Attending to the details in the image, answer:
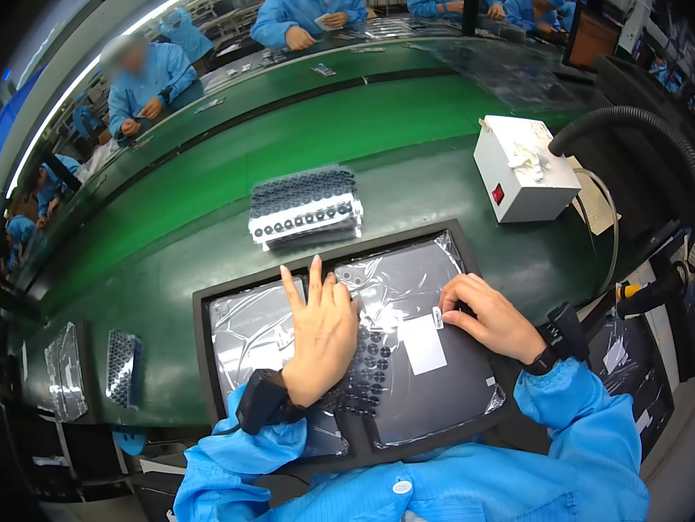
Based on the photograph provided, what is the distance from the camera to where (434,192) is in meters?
0.43

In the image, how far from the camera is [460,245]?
1.141 feet

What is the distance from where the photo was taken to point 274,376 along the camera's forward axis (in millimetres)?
234

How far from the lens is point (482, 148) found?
1.288ft

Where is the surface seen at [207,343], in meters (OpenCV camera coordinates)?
(-0.216, 0.124, 0.354)

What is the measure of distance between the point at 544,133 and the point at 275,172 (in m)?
0.52

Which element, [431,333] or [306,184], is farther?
[306,184]

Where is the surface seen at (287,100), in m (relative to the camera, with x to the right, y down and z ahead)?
(-0.171, -0.434, 0.619)

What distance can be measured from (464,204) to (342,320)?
0.926ft

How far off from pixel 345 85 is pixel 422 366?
68.5 centimetres

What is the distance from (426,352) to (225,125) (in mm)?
746

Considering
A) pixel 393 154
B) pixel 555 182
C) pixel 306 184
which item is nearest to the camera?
pixel 555 182

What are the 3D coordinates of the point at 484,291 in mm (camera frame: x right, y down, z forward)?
(153, 34, 270)

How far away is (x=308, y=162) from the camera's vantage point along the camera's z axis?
50.8 cm

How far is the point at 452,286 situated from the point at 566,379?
185 mm

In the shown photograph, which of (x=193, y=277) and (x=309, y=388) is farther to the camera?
(x=193, y=277)

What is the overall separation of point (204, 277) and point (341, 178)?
0.29 meters

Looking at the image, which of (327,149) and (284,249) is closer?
(284,249)

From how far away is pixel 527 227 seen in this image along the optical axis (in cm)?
37.9

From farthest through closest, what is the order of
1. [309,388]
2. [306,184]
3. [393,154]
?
[393,154], [306,184], [309,388]

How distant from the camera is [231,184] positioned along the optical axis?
20.81 inches

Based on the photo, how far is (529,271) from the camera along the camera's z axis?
0.35 meters

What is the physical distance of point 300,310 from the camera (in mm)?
306
